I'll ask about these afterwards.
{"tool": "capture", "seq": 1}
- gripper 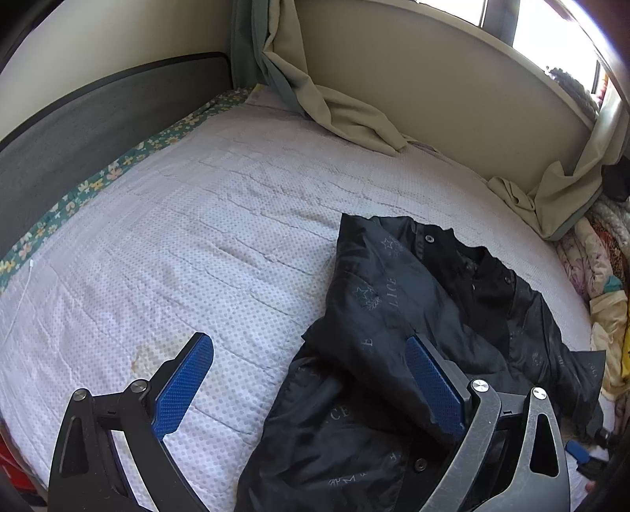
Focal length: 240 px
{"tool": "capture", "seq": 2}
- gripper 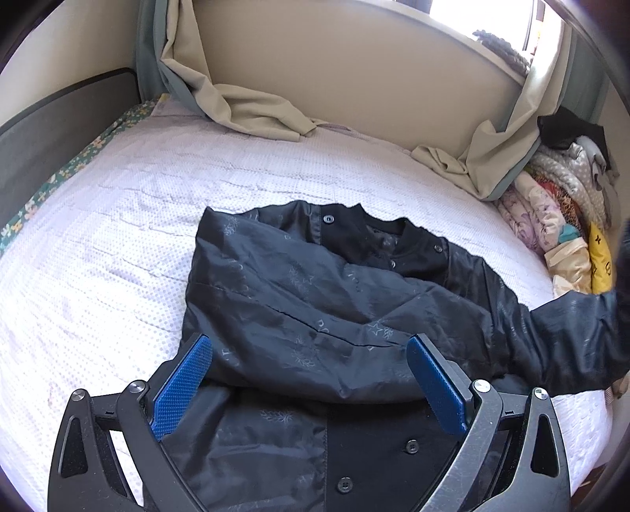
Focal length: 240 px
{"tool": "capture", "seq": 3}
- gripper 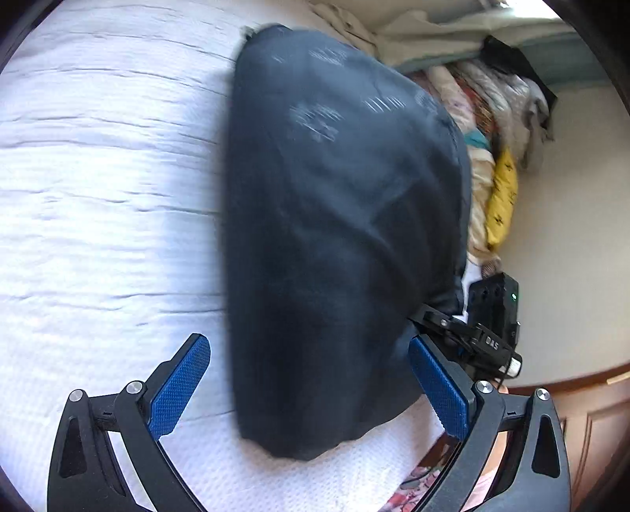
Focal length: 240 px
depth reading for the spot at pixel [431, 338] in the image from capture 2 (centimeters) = 24
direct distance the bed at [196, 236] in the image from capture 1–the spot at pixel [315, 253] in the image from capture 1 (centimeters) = 18
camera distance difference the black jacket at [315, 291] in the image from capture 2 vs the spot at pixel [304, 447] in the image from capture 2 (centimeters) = 9
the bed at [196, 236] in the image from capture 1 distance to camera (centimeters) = 34
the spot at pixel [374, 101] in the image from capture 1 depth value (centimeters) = 68
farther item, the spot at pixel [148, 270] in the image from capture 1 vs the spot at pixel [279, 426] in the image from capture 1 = spot at pixel [148, 270] in the image from capture 1
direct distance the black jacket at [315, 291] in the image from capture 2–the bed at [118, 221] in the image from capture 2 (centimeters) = 35
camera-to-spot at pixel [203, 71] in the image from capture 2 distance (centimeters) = 52
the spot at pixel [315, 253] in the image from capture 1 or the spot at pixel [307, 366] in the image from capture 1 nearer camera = spot at pixel [307, 366] in the image from capture 1
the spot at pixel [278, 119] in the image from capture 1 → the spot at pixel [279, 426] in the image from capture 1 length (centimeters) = 76
